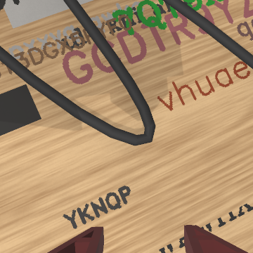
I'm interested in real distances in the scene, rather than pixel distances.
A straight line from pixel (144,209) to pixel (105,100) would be six centimetres long.
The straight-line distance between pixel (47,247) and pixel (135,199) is five centimetres.
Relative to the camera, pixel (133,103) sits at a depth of twenty-one centimetres.
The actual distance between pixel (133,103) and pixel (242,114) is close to six centimetres.
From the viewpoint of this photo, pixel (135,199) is twenty centimetres away.
